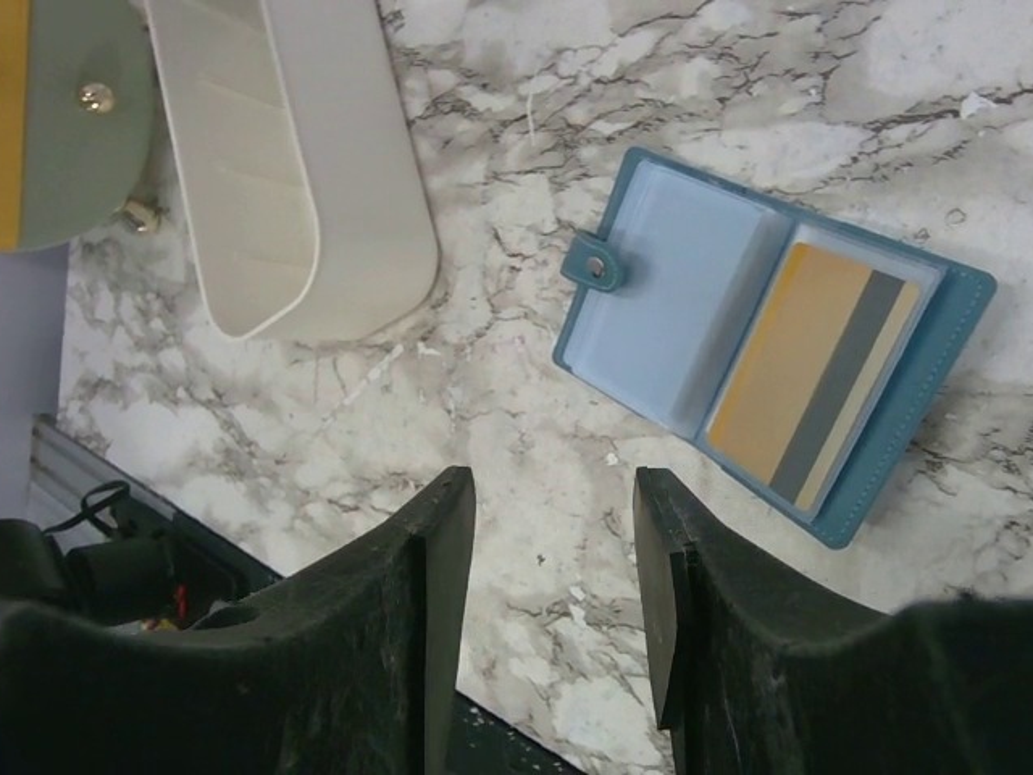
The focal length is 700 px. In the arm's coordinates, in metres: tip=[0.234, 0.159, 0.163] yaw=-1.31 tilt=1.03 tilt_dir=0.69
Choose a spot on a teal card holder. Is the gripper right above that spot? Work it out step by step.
Teal card holder: pixel (680, 262)
Going straight down, the gripper lands at: (771, 445)
Error right in the picture ≈ -0.036 m
Error up in the picture ≈ 0.073 m
Picture right, in the arm's axes = (cos(yaw), sin(yaw)) = (cos(-1.31), sin(-1.31)) = (0.258, -0.966)
Picture up, in the arm's axes = (-sin(yaw), cos(yaw)) = (0.966, 0.258)
Move = error right * picture right + error up * picture up = -0.036 * (0.258, -0.966) + 0.073 * (0.966, 0.258) = (0.061, 0.054) m
Target = tip + move = (0.234, 0.159) + (0.061, 0.054) = (0.295, 0.213) m
Distance to move = sqrt(0.061^2 + 0.054^2) = 0.081 m
Lined up (within 0.02 m)? 0.081 >= 0.02, so no
